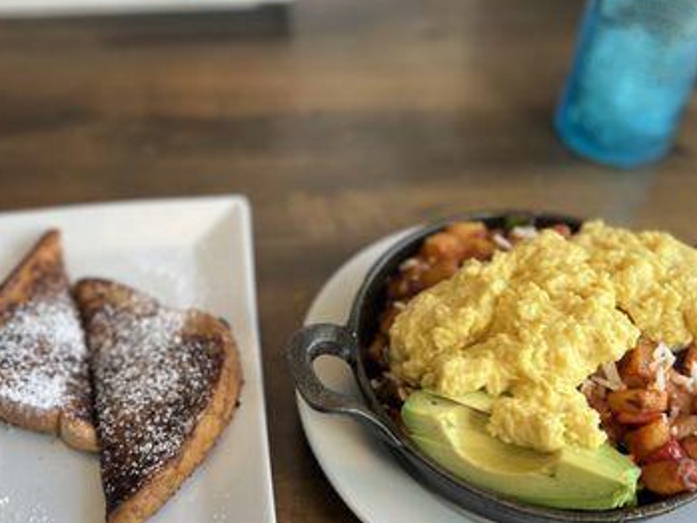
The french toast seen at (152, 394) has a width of 67 mm.
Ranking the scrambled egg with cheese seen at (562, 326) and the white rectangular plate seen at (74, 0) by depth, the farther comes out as the white rectangular plate.
